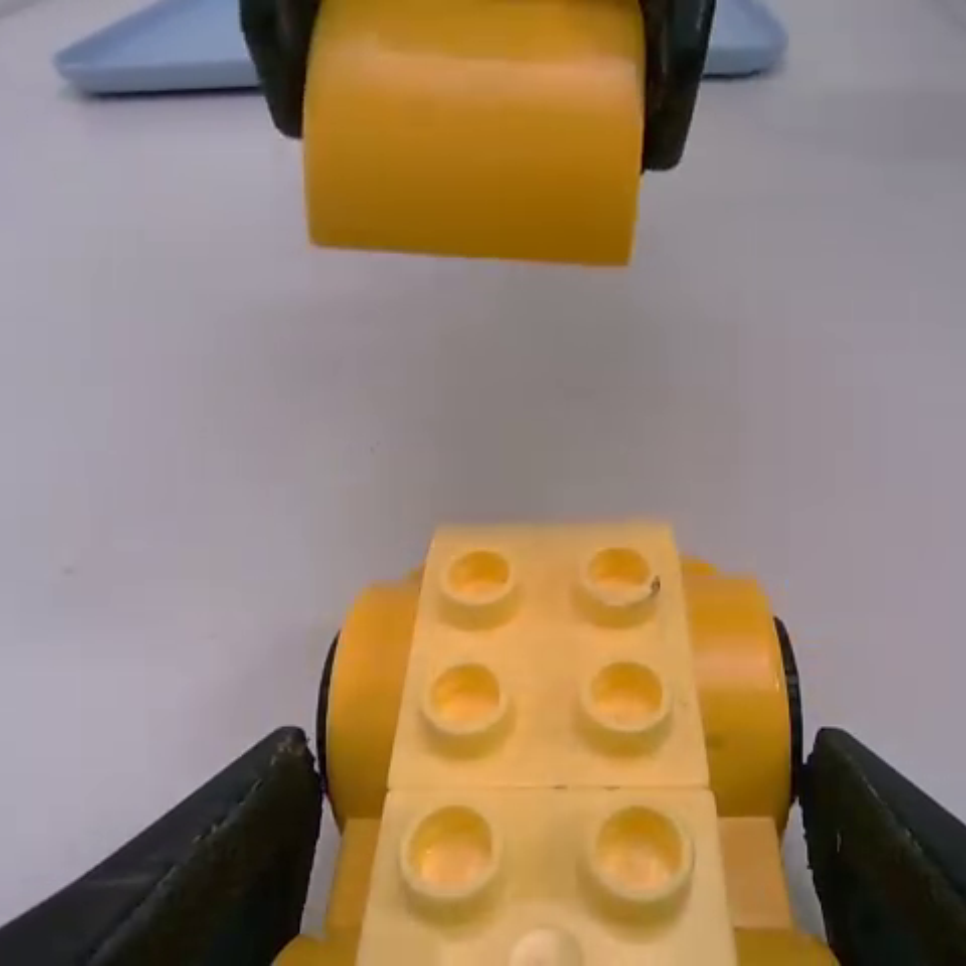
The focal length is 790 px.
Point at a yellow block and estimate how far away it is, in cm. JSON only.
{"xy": [475, 125], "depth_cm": 6.8}
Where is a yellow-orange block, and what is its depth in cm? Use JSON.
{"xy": [488, 876], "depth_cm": 6.3}
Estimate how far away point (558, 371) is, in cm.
19.8
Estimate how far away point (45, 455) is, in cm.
17.9
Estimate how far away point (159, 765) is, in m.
0.12
